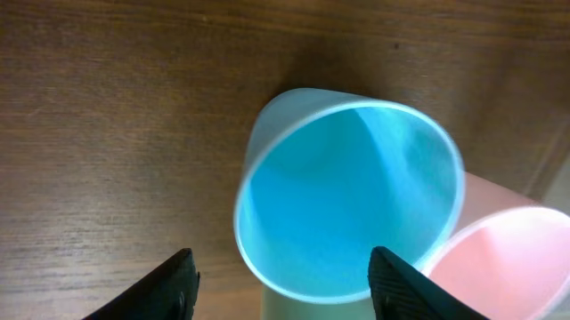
Input: To move the blue cup near (347,204) onto the spot of the pink cup near (508,259) by the shortest path, which way does it go in the image, left or right?
Output: right
Input: Suppose a calibration error shifted a marker from the pink cup near (508,259) to the blue cup near (347,204). In which direction is the shift, left or right?
Output: left
Input: A scan reads the image's pixels row by row starting from the bottom. Which does it reach first, the blue cup near (347,204) or the pink cup near (508,259)?
Output: the pink cup
